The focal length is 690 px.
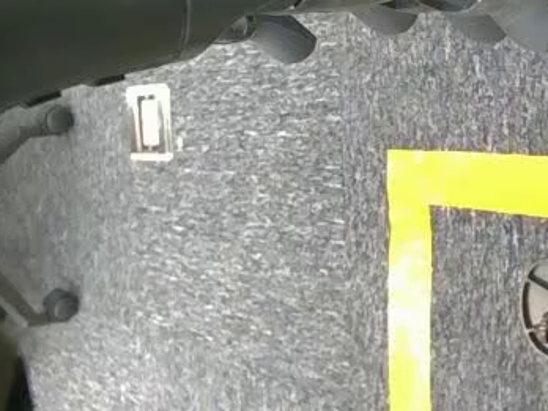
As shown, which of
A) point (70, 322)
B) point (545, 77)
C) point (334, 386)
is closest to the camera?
point (545, 77)

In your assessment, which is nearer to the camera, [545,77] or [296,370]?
[545,77]

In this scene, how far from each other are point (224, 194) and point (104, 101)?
26.5 centimetres

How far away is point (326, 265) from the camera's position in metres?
0.753

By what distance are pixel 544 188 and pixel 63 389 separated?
0.878m

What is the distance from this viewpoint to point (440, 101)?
0.628 m

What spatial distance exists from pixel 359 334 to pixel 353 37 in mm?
313

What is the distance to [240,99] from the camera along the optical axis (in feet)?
2.675

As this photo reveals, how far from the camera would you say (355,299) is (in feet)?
2.396

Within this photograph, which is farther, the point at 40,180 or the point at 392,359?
the point at 40,180

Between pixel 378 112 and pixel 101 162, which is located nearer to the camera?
pixel 378 112

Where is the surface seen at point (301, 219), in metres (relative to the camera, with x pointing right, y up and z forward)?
(0.033, -0.015, 0.770)

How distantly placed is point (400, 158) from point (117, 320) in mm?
554

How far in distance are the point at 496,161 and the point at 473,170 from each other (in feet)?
0.085

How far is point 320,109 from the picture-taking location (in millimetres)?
730

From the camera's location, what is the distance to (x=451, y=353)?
2.146ft

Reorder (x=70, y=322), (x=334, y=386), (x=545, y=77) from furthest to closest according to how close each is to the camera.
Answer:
(x=70, y=322)
(x=334, y=386)
(x=545, y=77)

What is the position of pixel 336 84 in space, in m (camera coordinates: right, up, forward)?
(0.067, 0.128, 0.712)

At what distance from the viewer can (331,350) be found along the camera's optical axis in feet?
2.504

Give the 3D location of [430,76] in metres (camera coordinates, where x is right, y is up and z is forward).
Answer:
(0.149, 0.123, 0.631)

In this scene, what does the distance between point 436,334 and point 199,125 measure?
39.7 cm

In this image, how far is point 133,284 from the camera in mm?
1005

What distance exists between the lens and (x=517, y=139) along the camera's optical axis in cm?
57.8
